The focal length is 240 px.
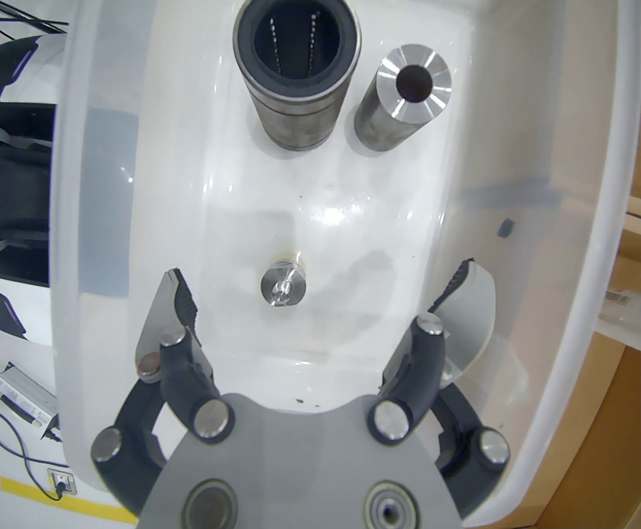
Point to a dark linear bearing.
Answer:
(294, 74)

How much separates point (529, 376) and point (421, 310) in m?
0.088

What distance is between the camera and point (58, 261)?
0.072 m

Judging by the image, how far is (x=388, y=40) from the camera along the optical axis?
6.03 inches

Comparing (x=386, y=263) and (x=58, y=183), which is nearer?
(x=58, y=183)

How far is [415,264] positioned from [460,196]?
56mm

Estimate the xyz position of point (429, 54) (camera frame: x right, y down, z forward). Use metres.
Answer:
(0.056, -0.097, 0.109)

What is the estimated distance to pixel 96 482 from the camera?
0.087m

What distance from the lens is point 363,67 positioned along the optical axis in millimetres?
156

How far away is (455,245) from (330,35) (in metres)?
0.139

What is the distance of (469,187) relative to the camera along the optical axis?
152 millimetres

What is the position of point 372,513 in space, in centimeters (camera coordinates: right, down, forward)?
(1.2, 5.0, 4.3)

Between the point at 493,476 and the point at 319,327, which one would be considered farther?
the point at 319,327

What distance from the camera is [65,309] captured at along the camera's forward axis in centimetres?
7.6

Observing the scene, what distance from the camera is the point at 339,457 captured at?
0.051 metres

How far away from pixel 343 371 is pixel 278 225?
0.415 ft

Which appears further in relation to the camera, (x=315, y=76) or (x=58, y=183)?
(x=315, y=76)

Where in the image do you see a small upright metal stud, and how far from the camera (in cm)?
(283, 287), 12.7 cm

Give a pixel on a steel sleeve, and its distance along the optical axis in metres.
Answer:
[406,99], 0.120 metres

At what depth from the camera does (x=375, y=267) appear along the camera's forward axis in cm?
17.7
